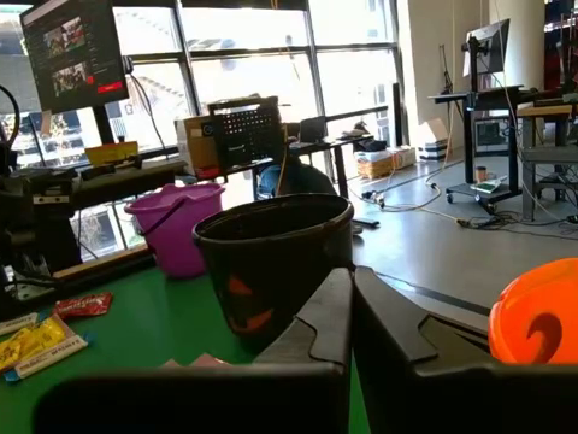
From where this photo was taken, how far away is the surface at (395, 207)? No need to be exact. about 12 feet
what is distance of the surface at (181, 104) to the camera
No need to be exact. about 13 feet
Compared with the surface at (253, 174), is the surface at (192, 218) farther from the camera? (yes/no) no
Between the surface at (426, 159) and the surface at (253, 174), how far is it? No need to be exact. about 10 feet
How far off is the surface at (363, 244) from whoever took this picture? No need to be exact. about 10 feet
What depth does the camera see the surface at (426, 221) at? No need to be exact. about 11 feet
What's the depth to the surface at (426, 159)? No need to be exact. about 17 feet
